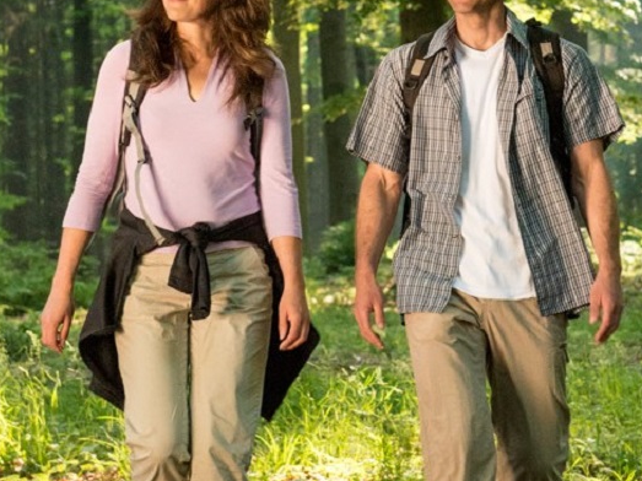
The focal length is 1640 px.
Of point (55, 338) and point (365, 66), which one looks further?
point (365, 66)

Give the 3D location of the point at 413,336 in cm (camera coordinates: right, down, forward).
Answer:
(29, 30, 518)

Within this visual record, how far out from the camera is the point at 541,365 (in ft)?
16.8

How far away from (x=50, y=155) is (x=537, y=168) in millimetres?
39823

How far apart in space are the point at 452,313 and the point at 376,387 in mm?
5291

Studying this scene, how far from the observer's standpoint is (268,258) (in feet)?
17.5

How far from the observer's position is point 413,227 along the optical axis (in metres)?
5.23

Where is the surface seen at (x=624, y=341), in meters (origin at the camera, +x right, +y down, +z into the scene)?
(2.51, 0.84, 13.52)

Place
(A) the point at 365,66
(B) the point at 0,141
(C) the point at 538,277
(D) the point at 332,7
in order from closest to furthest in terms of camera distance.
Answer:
(C) the point at 538,277
(D) the point at 332,7
(A) the point at 365,66
(B) the point at 0,141

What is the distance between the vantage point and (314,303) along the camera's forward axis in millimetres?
18251

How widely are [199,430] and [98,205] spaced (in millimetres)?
831

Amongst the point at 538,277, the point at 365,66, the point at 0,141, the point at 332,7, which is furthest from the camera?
the point at 0,141

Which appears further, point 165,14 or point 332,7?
point 332,7

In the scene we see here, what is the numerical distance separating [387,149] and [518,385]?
86 centimetres

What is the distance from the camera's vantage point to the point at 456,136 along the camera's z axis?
5.16 m

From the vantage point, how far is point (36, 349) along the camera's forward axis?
1138 centimetres

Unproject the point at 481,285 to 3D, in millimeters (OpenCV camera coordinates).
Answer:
(499, 139, 5092)

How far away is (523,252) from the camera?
5.09 meters

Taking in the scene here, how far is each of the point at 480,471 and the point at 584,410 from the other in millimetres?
4460

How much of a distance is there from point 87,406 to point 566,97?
5490 millimetres

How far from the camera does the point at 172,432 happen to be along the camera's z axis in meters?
5.23

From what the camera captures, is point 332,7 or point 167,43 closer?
point 167,43

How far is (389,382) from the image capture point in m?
10.7
